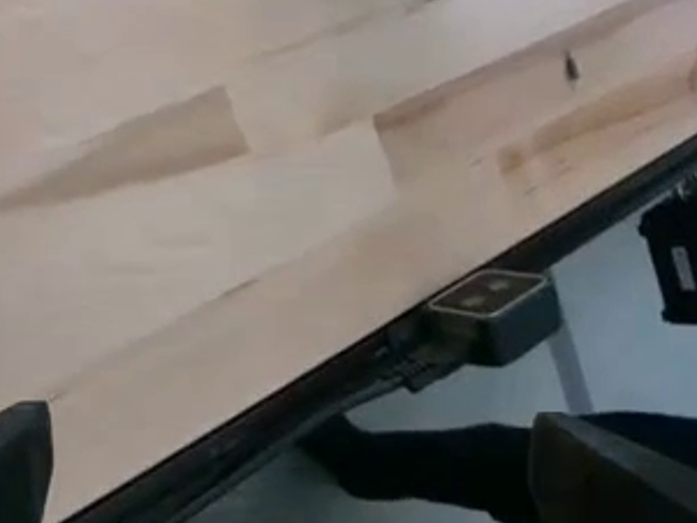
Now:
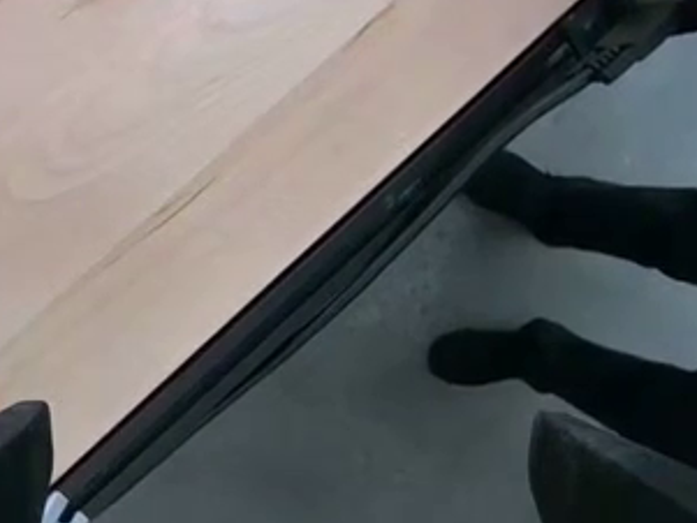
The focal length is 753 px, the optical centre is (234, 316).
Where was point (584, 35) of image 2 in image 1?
[401, 345]
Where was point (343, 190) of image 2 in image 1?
[177, 430]
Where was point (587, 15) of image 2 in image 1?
[405, 328]
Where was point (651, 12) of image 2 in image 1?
[453, 342]
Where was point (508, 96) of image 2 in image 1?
[334, 378]
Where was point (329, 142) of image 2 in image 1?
[175, 384]
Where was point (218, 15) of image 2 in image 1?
[103, 253]
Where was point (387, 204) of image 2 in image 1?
[214, 451]
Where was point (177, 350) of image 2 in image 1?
out of view
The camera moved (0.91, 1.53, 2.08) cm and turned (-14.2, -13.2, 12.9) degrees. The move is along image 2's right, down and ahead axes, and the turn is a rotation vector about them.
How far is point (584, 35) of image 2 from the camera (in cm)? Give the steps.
Match in image 1: (401, 345)
Lens distortion: small
Without the rotation = (401, 345) rotated by (14.2, 13.2, -12.9) degrees = (584, 87)
Parallax in y = 87 - 35 = 52 px
Pixels from centre = 87 - 316 = -229 px
Depth = (focal length * move down - pixels from centre * move ahead) / parallax = (753 * 1.53 - (-229) * 2.08) / 52 = (1152.09 - (-476.32)) / 52 = 1628.41 / 52 = 31.3 cm
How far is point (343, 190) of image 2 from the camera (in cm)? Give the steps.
Match in image 1: (177, 430)
Lens distortion: small
Without the rotation = (177, 430) rotated by (14.2, 13.2, -12.9) degrees = (357, 233)
Parallax in y = 233 - 190 = 43 px
Pixels from centre = 233 - 316 = -83 px
Depth = (focal length * move down - pixels from centre * move ahead) / parallax = (753 * 1.53 - (-83) * 2.08) / 43 = (1152.09 - (-172.64)) / 43 = 1324.73 / 43 = 30.8 cm
